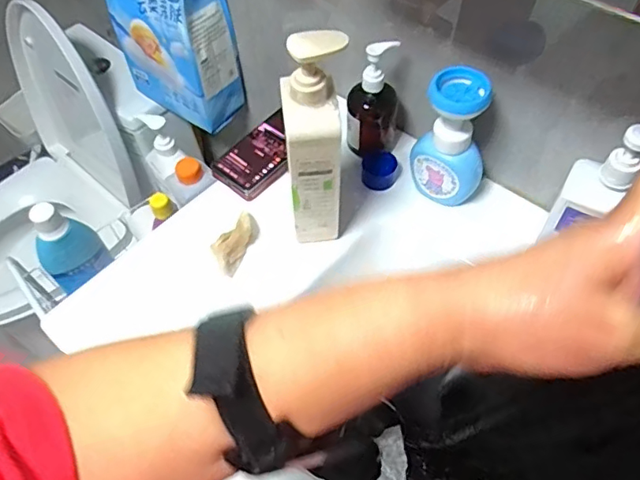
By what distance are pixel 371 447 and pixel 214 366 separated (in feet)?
1.45

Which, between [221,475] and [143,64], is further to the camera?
[143,64]

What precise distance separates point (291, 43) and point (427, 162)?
9.98 inches

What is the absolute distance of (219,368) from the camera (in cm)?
23.3

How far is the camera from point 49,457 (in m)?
0.22

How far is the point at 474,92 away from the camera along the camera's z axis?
57.8 centimetres

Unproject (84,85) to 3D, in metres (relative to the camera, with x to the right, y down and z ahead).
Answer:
(-0.443, -0.290, 1.002)

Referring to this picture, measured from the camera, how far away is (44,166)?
1.33 meters

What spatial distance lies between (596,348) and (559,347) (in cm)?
1.3

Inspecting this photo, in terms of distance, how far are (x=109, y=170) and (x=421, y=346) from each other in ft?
4.15

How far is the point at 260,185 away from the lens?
0.71 metres

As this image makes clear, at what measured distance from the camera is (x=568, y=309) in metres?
0.21

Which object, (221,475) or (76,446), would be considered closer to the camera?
(76,446)

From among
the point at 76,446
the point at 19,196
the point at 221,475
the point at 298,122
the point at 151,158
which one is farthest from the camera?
the point at 19,196

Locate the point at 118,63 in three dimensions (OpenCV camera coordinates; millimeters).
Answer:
(-418, -367, 1107)

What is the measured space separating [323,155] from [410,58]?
22.4 centimetres

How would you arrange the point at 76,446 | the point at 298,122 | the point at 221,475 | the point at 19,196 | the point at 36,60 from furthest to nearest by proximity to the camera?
the point at 19,196 → the point at 36,60 → the point at 298,122 → the point at 221,475 → the point at 76,446

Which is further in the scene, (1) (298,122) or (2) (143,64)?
(2) (143,64)

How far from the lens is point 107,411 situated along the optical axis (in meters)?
0.23

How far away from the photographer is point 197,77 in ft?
2.87

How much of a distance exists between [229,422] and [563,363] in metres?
0.14

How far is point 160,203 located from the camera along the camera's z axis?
31.63 inches

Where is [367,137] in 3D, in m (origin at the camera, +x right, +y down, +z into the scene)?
(0.063, -0.135, 0.705)
